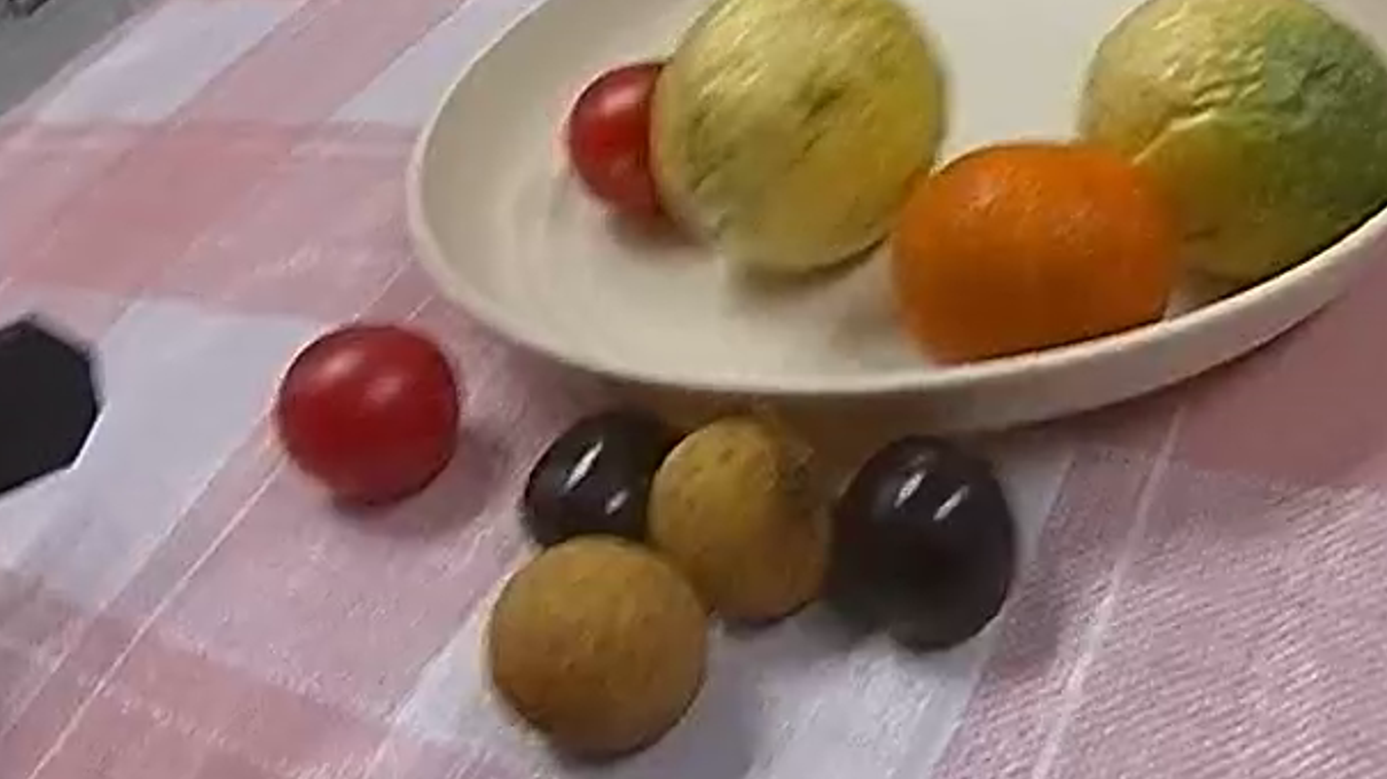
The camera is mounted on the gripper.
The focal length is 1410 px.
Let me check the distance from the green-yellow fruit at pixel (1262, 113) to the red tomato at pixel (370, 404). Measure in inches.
5.6 inches
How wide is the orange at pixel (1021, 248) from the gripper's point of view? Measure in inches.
1.6 inches
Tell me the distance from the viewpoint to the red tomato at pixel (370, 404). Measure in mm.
210 millimetres
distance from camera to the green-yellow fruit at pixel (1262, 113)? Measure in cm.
19.2 centimetres
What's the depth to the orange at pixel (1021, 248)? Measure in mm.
183 millimetres
